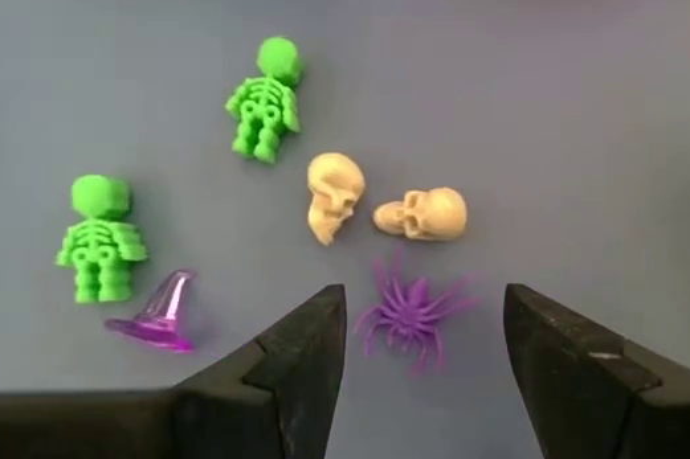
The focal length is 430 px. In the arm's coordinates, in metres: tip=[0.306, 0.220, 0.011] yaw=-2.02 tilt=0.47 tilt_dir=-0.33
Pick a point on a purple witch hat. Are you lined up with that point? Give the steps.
Purple witch hat: pixel (155, 319)
Spot straight below the gripper: (428, 301)
Offset right in the image ≈ -0.075 m
Offset up in the image ≈ -0.005 m
Image right, in the arm's axes = (cos(yaw), sin(yaw)) = (cos(-2.02), sin(-2.02)) = (-0.434, -0.901)
Image up, in the arm's axes = (-sin(yaw), cos(yaw)) = (0.901, -0.434)
Move = offset right · image right + offset up · image up = -0.075 · (-0.434, -0.901) + (-0.005) · (0.901, -0.434) = (0.028, 0.070) m
New position = tip + move = (0.306, 0.220) + (0.028, 0.070) = (0.334, 0.290) m
Distance to move = √(0.028² + 0.070²) = 0.075 m
Lined up (within 0.02 m)? 0.075 ≥ 0.02, so no
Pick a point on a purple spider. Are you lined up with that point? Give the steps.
Purple spider: pixel (411, 312)
Spot straight below the gripper: (428, 301)
Offset right in the image ≈ -0.005 m
Offset up in the image ≈ -0.003 m
Image right, in the arm's axes = (cos(yaw), sin(yaw)) = (cos(-2.02), sin(-2.02)) = (-0.434, -0.901)
Image up, in the arm's axes = (-sin(yaw), cos(yaw)) = (0.901, -0.434)
Move = offset right · image right + offset up · image up = -0.005 · (-0.434, -0.901) + (-0.003) · (0.901, -0.434) = (-0.001, 0.006) m
New position = tip + move = (0.306, 0.220) + (-0.001, 0.006) = (0.305, 0.226) m
Distance to move = √((-0.001)² + 0.006²) = 0.006 m
Lined up (within 0.02 m)? 0.006 < 0.02, so yes
